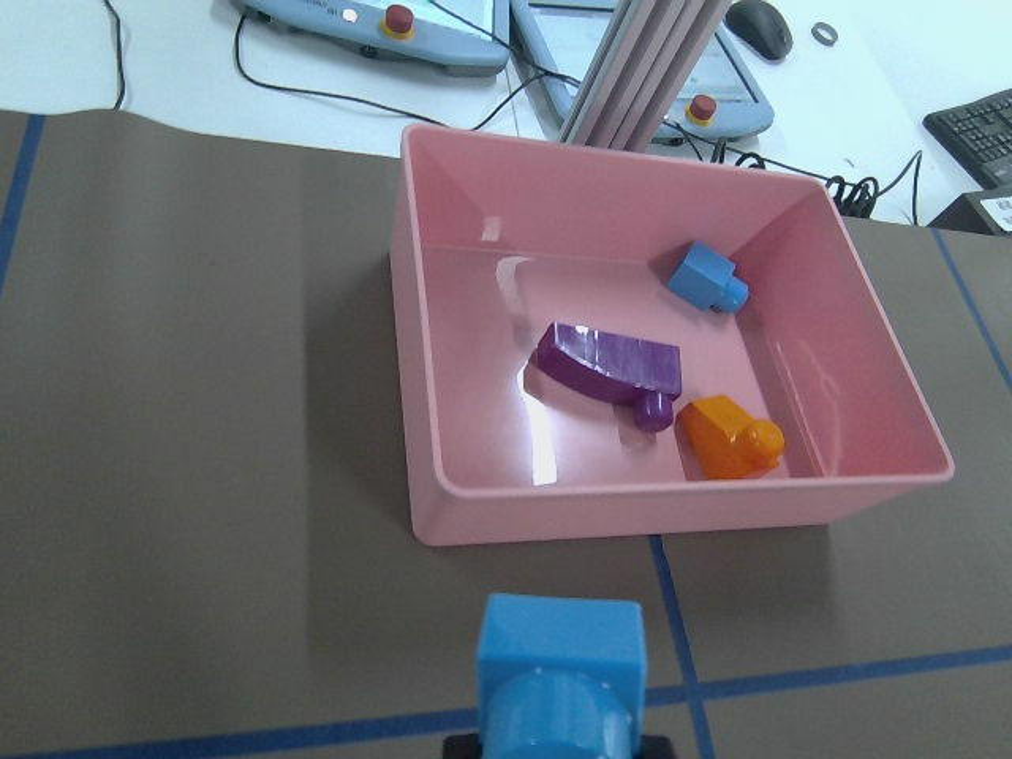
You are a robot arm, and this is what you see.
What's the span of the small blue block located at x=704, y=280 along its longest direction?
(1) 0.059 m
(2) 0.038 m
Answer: (1)
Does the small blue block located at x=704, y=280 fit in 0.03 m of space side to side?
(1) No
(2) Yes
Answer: (1)
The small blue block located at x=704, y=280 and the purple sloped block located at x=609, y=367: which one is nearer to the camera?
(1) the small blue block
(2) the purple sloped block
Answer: (2)
